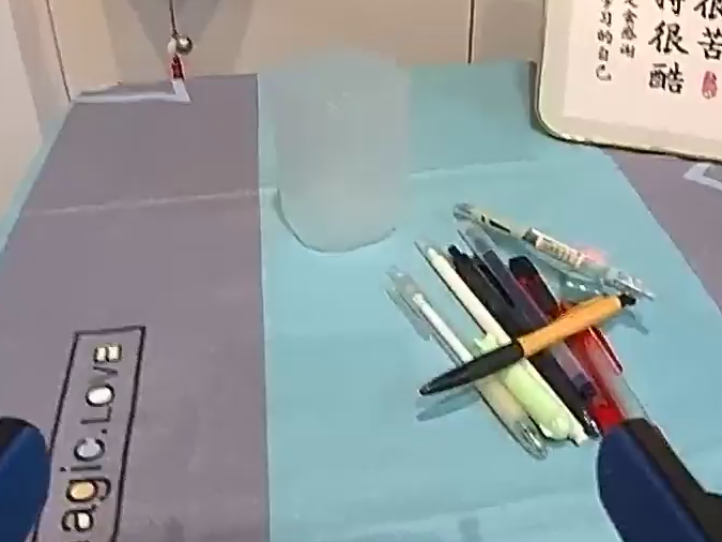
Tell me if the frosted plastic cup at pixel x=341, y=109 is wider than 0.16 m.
nope
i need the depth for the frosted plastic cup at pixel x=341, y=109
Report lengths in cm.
32.2 cm
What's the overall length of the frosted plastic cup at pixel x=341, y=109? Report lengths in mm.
112 mm
